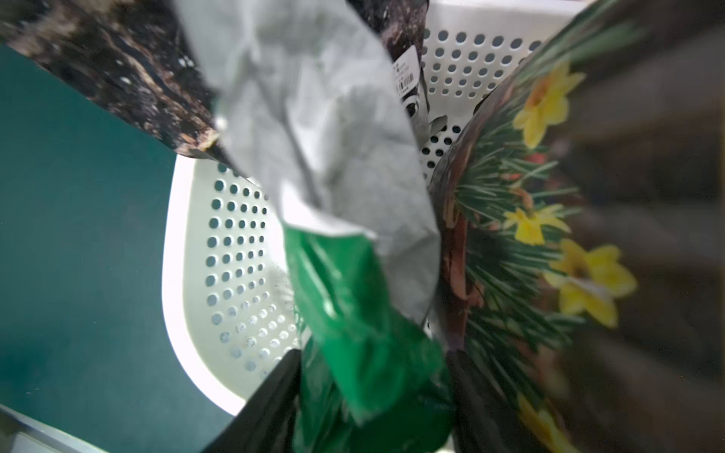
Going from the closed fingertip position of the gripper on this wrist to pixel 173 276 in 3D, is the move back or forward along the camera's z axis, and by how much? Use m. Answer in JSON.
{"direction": "forward", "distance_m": 0.053}

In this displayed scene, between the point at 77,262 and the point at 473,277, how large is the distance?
0.356 metres

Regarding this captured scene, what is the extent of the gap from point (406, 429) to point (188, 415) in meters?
0.266

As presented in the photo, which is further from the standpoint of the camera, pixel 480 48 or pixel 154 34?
pixel 480 48

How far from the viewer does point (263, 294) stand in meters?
0.208

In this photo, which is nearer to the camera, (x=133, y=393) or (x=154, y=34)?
(x=154, y=34)

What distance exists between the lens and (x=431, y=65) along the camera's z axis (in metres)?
0.190

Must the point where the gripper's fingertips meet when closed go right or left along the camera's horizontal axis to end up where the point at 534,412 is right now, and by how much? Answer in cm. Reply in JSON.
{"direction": "right", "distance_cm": 5.3}

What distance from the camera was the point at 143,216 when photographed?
0.246 meters

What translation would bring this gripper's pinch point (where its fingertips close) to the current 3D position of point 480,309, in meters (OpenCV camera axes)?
(0.047, -0.015, 0.014)

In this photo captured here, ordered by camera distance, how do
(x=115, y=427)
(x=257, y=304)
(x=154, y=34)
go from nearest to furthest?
1. (x=154, y=34)
2. (x=257, y=304)
3. (x=115, y=427)

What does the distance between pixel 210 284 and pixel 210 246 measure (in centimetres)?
2.3

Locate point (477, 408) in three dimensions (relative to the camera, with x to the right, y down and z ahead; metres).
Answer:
(0.029, 0.047, 0.068)

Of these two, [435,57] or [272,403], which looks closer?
[272,403]

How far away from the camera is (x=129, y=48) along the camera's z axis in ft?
0.300

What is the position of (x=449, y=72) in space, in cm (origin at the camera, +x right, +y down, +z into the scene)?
(6.1, -10.6, 19.3)

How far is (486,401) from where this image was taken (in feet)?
0.224

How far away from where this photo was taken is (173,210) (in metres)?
0.151

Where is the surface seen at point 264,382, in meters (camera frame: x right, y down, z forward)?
(-0.030, 0.044, 0.074)

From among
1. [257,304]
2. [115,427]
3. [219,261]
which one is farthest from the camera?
[115,427]

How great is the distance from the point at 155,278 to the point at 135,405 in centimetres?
10.9

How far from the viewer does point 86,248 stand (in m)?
0.247

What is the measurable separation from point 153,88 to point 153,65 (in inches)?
0.40

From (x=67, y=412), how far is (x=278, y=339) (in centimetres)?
23.7

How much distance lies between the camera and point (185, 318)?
145 mm

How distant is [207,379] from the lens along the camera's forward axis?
0.139 metres

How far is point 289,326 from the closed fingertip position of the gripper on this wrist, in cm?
13.0
